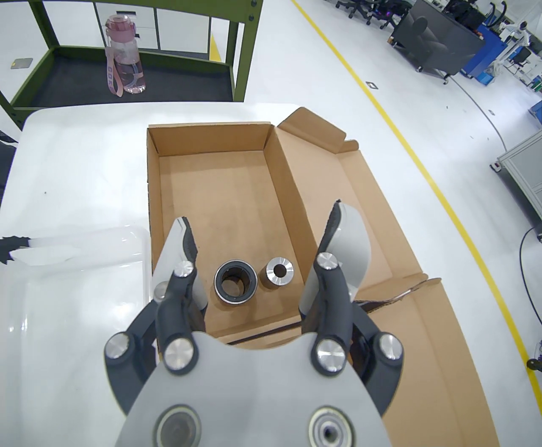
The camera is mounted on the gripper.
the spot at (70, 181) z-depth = 32.2 cm.
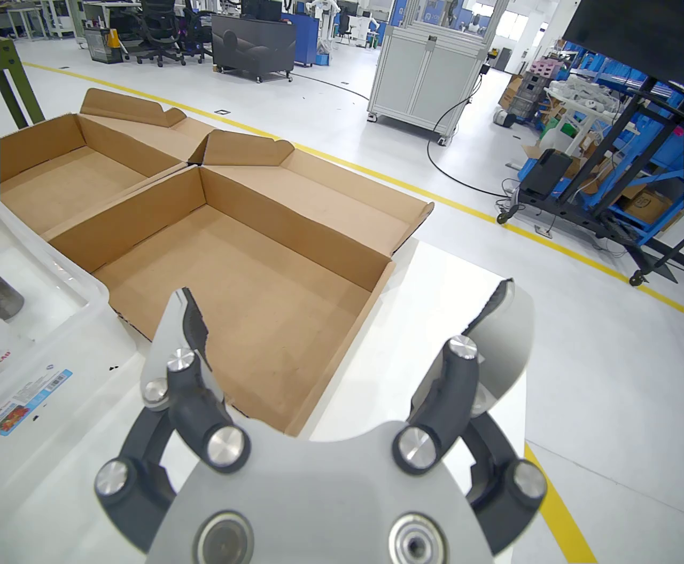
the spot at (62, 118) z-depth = 43.8 cm.
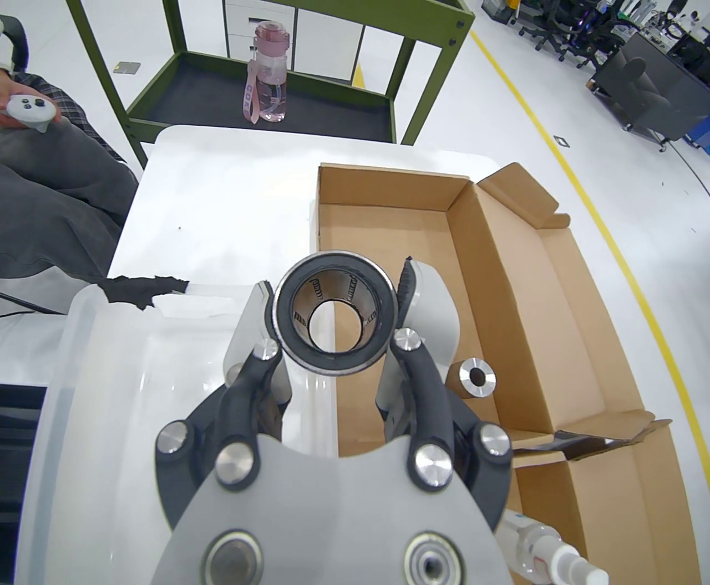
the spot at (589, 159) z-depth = 181.9 cm.
